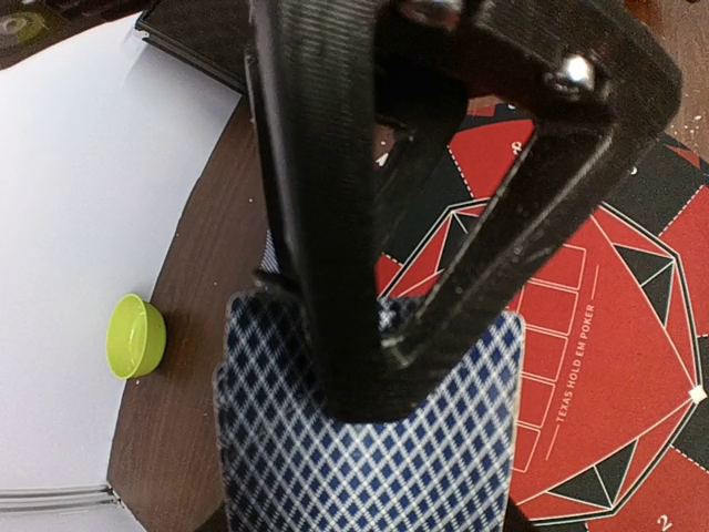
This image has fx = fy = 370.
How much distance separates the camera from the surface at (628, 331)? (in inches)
9.3 inches

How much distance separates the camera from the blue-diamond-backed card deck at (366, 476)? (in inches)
2.4 inches

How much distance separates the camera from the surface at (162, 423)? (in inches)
16.3 inches

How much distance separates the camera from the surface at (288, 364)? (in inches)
2.5 inches

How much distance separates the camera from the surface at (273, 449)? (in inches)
2.4 inches

